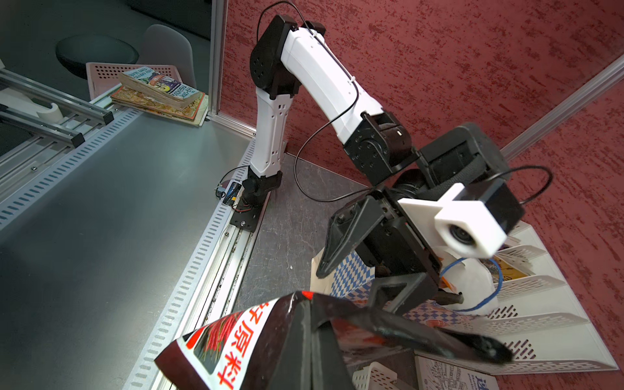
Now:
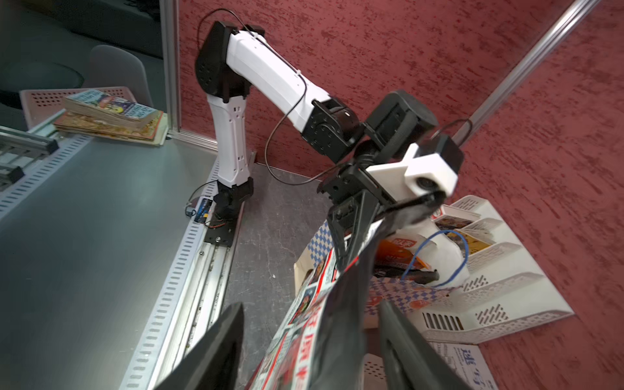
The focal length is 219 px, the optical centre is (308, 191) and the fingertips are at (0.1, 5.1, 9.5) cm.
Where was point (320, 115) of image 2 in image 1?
[368, 130]
